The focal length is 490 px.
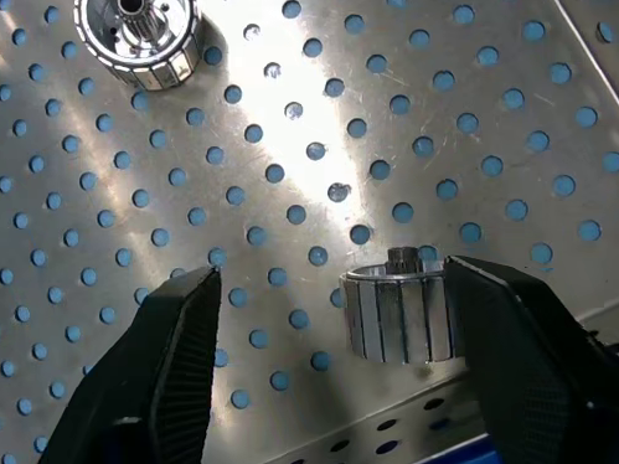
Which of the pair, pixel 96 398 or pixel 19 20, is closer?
pixel 96 398

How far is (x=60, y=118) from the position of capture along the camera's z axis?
0.197 m

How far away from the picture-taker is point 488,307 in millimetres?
89

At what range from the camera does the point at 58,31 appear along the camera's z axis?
0.642 ft

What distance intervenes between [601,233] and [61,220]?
20.9 centimetres

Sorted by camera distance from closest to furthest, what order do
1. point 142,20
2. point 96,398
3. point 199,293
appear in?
point 96,398 → point 199,293 → point 142,20

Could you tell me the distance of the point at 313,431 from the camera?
194mm

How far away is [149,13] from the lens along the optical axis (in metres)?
0.169

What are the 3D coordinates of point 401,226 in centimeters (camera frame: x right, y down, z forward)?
(3.5, -0.2, 18.8)

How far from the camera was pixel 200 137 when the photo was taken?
0.192 meters

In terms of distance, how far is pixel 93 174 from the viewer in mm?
197

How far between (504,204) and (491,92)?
42mm

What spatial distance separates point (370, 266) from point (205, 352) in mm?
108

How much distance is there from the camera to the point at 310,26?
18.7cm

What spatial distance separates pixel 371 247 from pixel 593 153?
87mm

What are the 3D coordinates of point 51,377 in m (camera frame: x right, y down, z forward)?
(-0.108, 0.061, 0.201)

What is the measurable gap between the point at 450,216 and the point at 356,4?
8.9 centimetres

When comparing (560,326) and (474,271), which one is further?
(474,271)

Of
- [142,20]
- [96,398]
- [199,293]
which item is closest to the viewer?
[96,398]

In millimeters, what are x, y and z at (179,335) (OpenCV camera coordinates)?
(-20, 16, 76)

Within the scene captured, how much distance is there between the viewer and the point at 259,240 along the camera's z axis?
19.2 cm

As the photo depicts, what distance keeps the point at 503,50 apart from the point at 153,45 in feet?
0.423

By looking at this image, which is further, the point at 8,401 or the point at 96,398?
the point at 8,401
